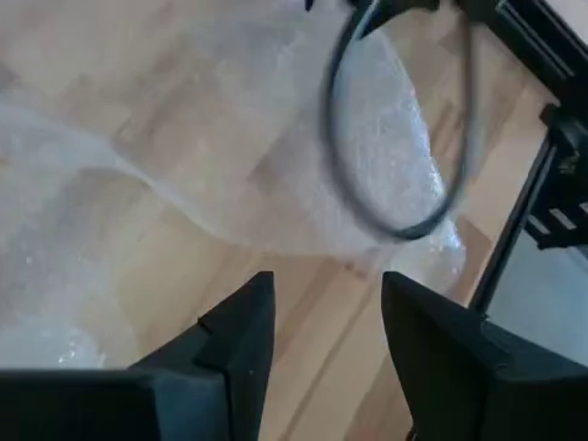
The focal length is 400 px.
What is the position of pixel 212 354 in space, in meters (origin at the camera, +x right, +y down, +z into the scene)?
(-0.013, 0.021, 0.062)

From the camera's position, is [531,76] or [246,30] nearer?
[246,30]

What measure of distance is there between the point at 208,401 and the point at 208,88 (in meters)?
0.292

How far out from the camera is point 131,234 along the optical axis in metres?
0.269

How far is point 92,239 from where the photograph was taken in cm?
25.9

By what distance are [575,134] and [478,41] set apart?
156 mm

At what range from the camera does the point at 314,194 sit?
323 mm

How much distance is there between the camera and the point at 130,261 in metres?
0.265

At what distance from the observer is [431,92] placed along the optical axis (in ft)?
1.277

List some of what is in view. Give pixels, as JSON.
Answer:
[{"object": "blurred cable", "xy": [332, 123]}]

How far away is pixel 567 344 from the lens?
1414 millimetres

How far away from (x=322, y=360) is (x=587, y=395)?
0.273 meters

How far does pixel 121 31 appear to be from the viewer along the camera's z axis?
293 millimetres

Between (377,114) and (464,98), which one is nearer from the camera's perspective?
(377,114)

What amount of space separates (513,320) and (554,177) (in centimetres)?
98.9

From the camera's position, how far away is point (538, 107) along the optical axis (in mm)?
441

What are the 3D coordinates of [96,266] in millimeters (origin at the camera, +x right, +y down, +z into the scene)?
(-129, 30, 257)

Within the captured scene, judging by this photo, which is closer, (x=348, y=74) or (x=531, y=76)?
(x=348, y=74)
